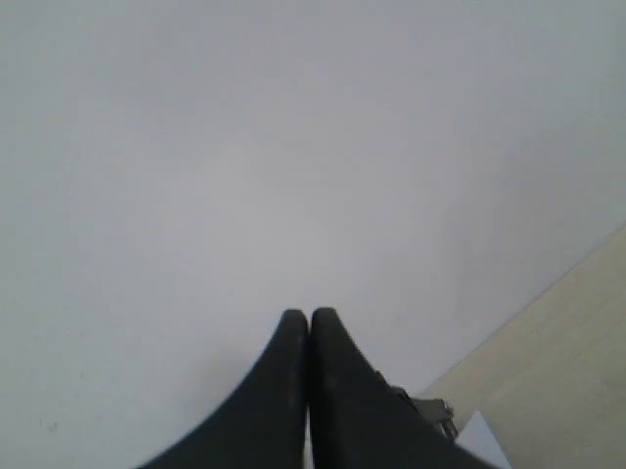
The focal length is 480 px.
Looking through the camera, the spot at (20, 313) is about 70 centimetres away.
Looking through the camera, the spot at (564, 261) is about 65 centimetres away.
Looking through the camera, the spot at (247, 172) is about 65 centimetres away.
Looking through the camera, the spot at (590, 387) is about 46 centimetres away.
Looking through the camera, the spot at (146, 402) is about 71 centimetres away.
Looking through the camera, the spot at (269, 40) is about 63 centimetres away.
